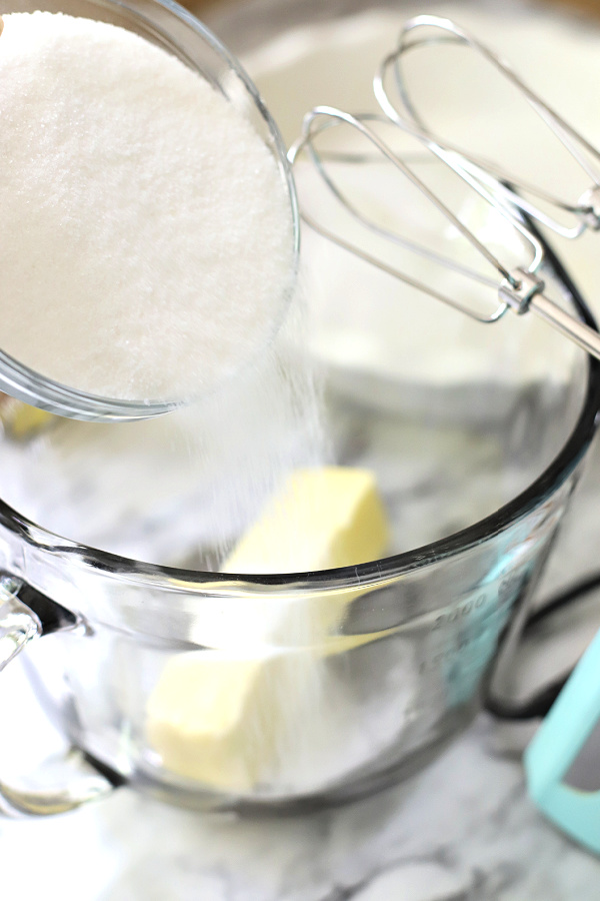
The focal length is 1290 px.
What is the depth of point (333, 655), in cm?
35.0
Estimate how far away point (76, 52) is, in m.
0.34
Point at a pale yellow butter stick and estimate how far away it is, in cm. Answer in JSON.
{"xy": [270, 686], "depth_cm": 36.2}
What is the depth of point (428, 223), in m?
0.48
